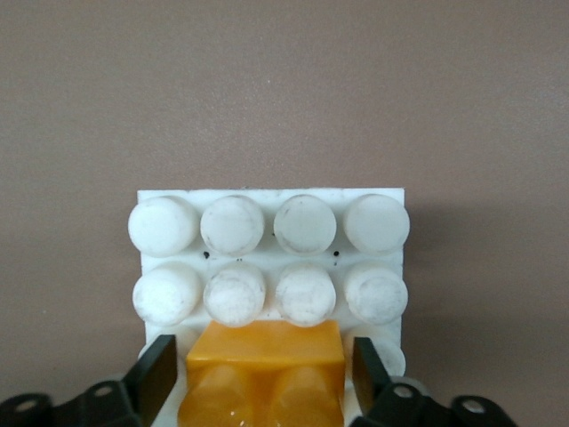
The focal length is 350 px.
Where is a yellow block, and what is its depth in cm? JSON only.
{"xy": [266, 374], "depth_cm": 13.8}
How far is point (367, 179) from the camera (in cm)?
17.1
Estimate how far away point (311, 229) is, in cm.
15.5
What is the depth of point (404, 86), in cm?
16.5
